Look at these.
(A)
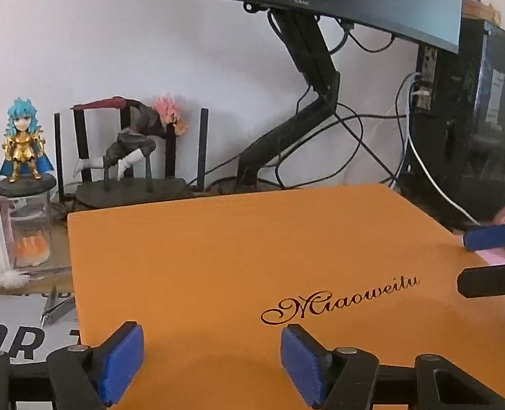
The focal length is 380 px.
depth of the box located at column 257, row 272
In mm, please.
209 mm
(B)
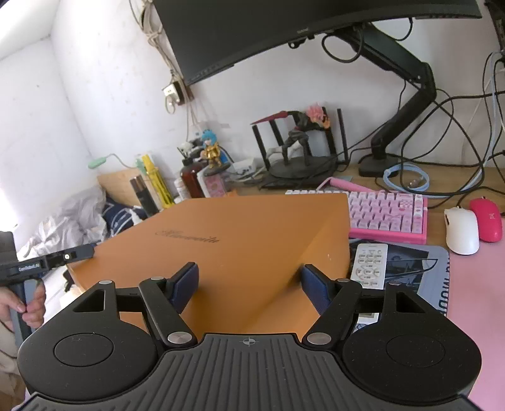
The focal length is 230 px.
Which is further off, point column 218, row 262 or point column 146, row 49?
point column 146, row 49
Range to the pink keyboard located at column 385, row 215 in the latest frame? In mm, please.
360 mm
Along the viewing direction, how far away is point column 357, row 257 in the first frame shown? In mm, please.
235 mm
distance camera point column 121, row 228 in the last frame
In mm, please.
1296 mm
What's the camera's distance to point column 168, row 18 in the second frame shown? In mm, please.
388 mm
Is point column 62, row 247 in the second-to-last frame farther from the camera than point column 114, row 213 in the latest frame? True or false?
false
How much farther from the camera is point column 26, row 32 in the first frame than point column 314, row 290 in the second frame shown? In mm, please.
424 mm
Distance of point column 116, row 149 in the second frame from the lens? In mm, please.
1589 mm
